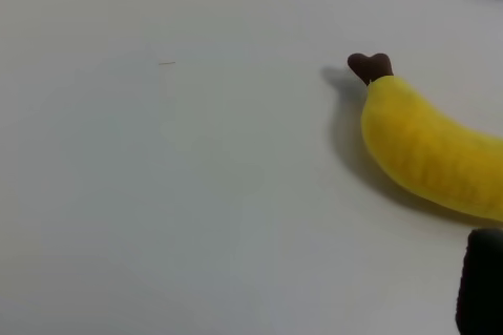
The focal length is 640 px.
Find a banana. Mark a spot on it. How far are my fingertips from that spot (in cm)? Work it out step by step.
Where the fingertips would meet: pixel (198, 284), depth ≈ 12.0 cm
Banana: pixel (456, 166), depth ≈ 37.1 cm
Forward = object depth - fingertip depth = 37.1 - 12.0 = 25.1 cm
Right of the fingertips ≈ 15.6 cm
Down from the fingertips ≈ -1.0 cm
Total distance = √(forward² + right² + down²) = √(25.1² + 15.6² + (-1.0)²) = 29.6 cm
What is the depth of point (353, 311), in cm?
36.6
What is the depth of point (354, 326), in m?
0.362
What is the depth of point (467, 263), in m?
0.118
